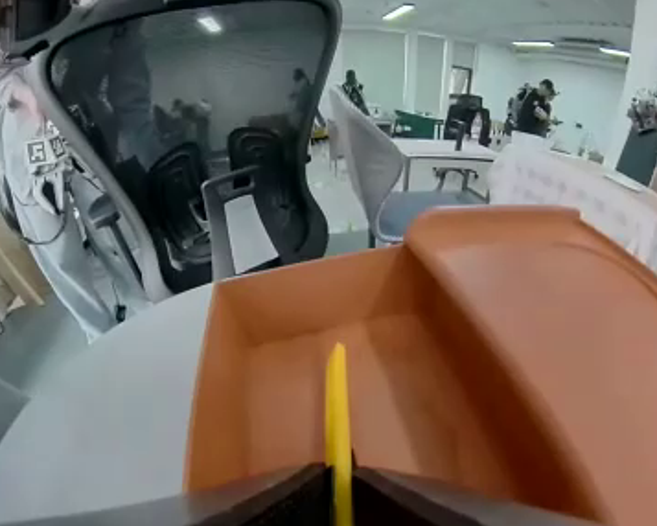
Q: How far into the scene is the point near (562, 383), counting from the camera?
A: roughly 72 mm
Q: Length of the straight line joining the point near (562, 383) and the tabletop near (111, 390)?
A: roughly 265 mm
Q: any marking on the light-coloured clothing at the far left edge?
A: Yes, it has black-and-white square block markings on it.
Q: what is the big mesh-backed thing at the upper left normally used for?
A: It's an office chair, used for sitting at a desk.
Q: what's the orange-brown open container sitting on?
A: a white table
Q: Compute the depth of the tabletop near (111, 390) in camera coordinates.
A: roughly 161 mm
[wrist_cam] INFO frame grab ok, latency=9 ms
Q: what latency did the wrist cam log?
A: 9 ms
